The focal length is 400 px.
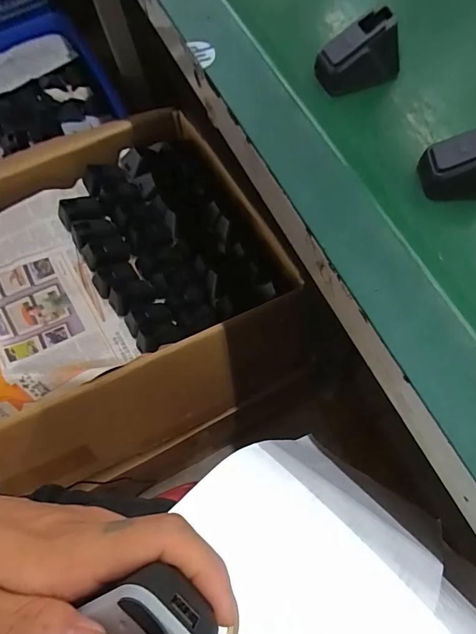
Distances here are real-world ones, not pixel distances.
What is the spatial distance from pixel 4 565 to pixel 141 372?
0.54 meters

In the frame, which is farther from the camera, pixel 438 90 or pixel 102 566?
pixel 438 90

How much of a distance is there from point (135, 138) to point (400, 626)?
787 mm

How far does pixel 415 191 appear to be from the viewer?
0.33 m

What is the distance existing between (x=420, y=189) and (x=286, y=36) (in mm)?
1059

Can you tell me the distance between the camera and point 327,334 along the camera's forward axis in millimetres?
703

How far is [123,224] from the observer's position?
73.7 cm

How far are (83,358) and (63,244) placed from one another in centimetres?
21.1

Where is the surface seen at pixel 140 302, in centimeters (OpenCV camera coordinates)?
(-14.8, -1.7, 65.1)

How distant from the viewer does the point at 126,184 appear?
0.74 m

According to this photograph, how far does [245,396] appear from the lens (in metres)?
0.75

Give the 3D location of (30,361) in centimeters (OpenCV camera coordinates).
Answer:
(-31.3, 7.5, 63.9)

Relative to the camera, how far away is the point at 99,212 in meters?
0.74

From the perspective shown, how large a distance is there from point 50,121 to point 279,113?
2.993ft

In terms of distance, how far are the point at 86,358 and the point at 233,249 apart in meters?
0.30

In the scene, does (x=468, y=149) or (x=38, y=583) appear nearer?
(x=38, y=583)

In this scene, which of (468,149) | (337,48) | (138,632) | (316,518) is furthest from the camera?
(337,48)

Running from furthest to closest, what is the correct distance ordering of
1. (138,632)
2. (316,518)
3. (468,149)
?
(468,149), (316,518), (138,632)

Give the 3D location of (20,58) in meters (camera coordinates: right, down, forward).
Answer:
(-0.549, -0.647, 1.208)

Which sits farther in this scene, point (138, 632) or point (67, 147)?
point (67, 147)

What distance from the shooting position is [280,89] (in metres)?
0.36

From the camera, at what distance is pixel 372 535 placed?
25.9 centimetres

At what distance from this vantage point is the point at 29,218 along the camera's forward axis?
0.74 metres
